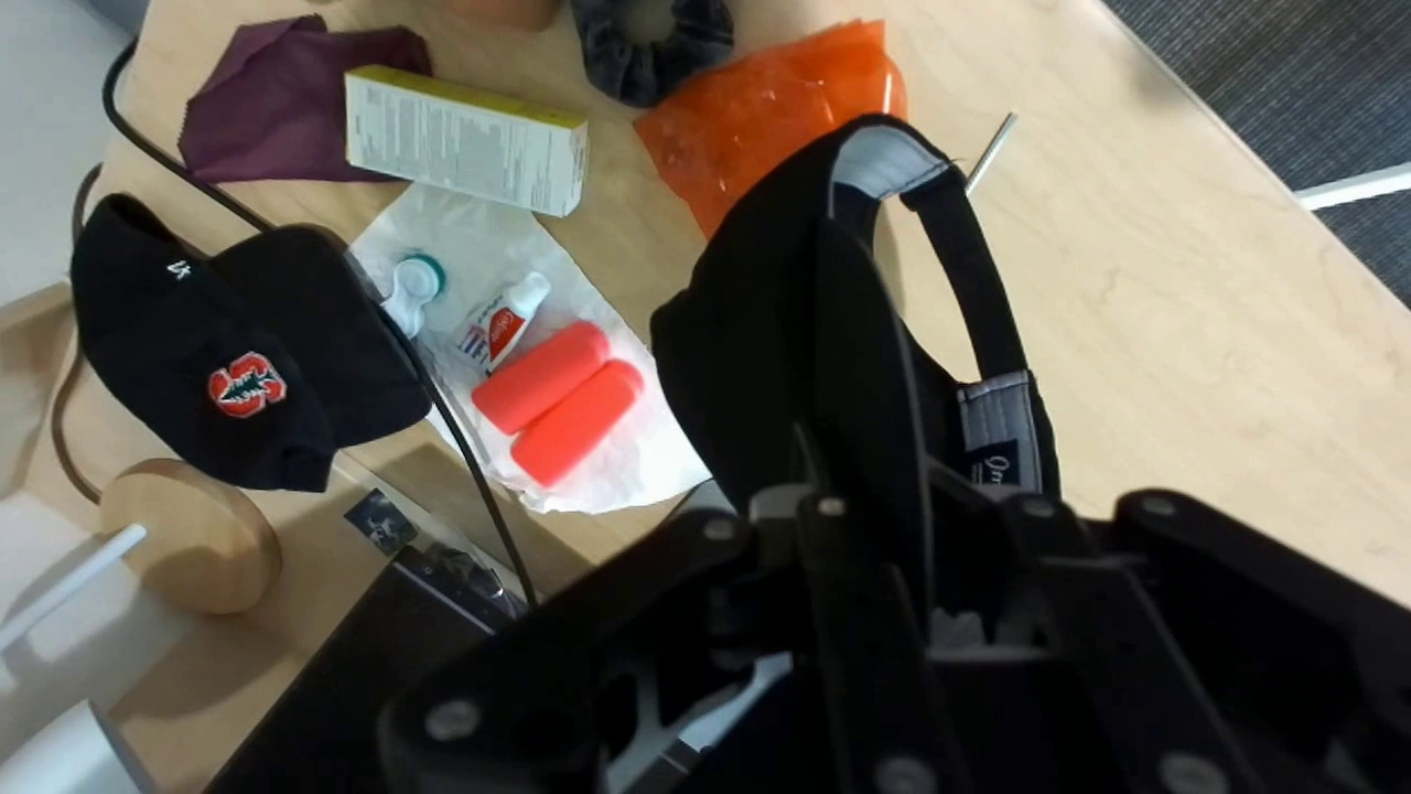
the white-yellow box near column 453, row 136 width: 56 mm.
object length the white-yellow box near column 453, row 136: 136 mm.
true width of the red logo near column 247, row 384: 35 mm.
